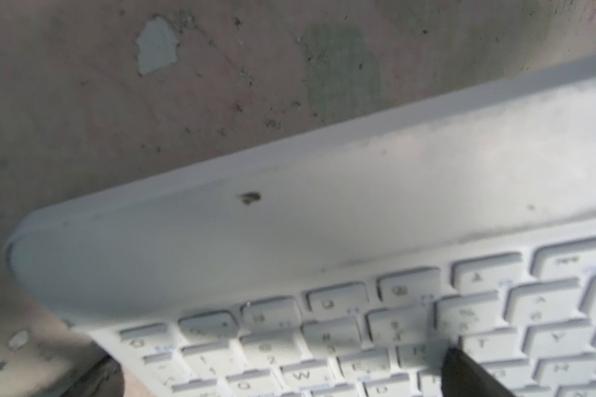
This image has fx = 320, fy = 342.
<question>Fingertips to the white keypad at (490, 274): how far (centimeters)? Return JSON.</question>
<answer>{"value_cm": 5.9}</answer>
